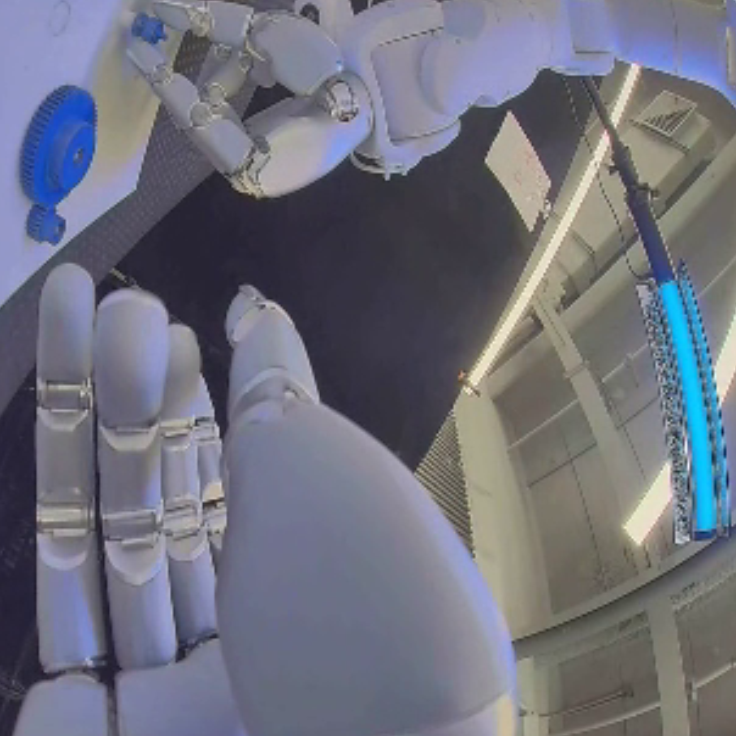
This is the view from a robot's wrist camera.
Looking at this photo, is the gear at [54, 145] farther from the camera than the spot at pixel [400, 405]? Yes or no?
No.

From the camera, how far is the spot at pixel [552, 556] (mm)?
2252

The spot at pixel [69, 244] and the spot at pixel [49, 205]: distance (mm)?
83

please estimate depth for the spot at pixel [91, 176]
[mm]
183

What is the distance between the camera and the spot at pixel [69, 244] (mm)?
191

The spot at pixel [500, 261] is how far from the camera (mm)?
1142

